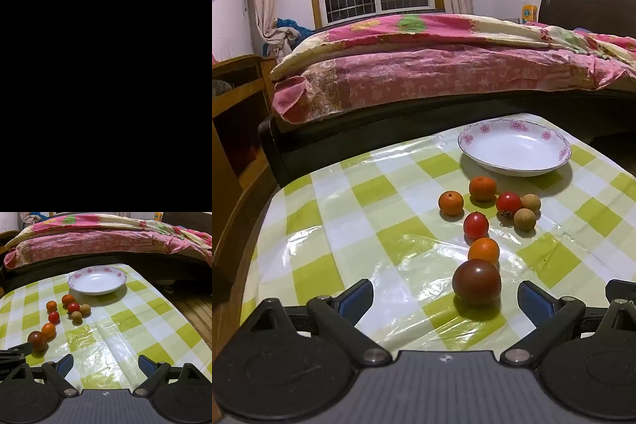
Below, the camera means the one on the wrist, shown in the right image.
> Is the spot at pixel 458,330 less than 320 millimetres away from where the picture was taken? Reply YES or NO.
YES
> Is the spot at pixel 594,181 less than 500 millimetres away from where the picture was taken? Reply YES or NO.
YES
> Is the spot at pixel 353,27 less than 200 millimetres away from where the picture was taken? Reply YES or NO.
NO
> Is the spot at pixel 447,236 less than 100 millimetres away from where the picture was taken? Reply YES or NO.
NO
> Is the spot at pixel 371,28 less than 1100 millimetres away from where the picture was taken? Reply YES or NO.
YES
> Is the spot at pixel 505,340 less than 400 millimetres away from where the picture was taken? Reply YES or NO.
YES
